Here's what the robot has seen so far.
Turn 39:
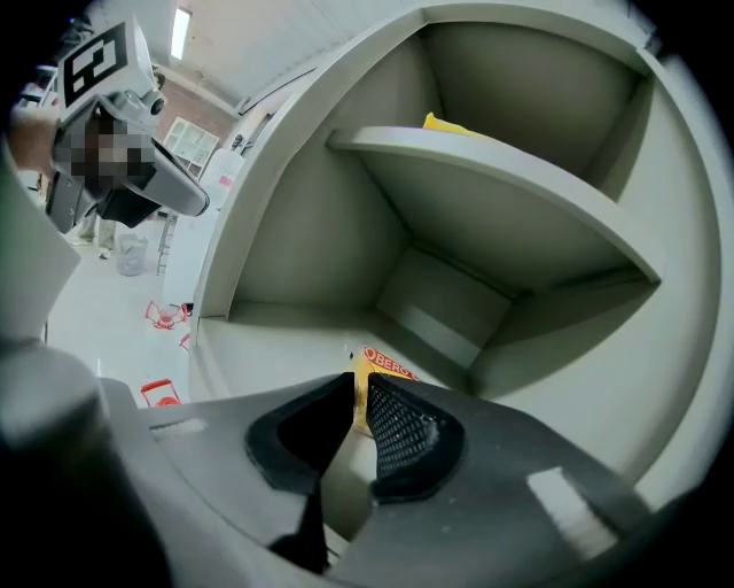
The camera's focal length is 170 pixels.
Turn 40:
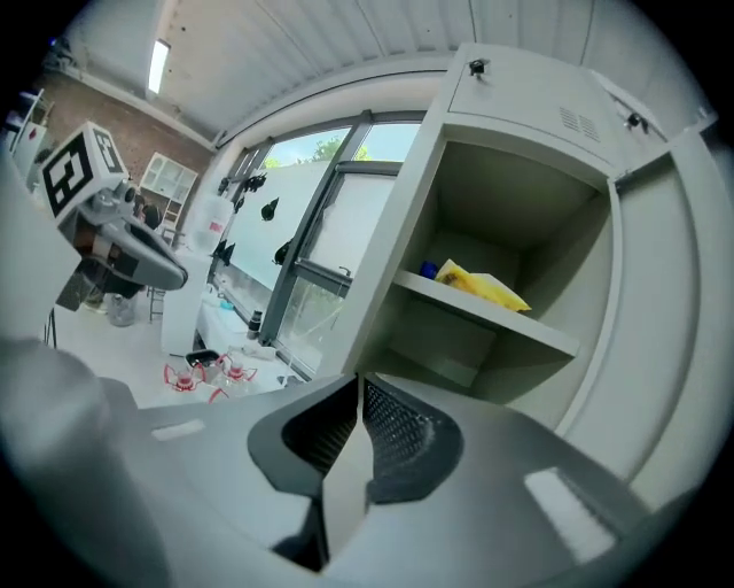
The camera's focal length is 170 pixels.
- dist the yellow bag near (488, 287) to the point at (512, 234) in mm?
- Approximately 304 mm.
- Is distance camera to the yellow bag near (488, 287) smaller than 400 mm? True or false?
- true
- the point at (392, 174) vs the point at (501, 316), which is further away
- My answer is the point at (392, 174).
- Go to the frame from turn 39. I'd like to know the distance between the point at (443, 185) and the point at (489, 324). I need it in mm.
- It's about 349 mm.
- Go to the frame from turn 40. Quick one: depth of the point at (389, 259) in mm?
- Somewhere near 180 mm.
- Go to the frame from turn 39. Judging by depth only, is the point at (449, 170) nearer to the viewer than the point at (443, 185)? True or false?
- true
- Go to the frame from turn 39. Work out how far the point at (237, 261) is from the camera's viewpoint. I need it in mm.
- Close to 117 mm.
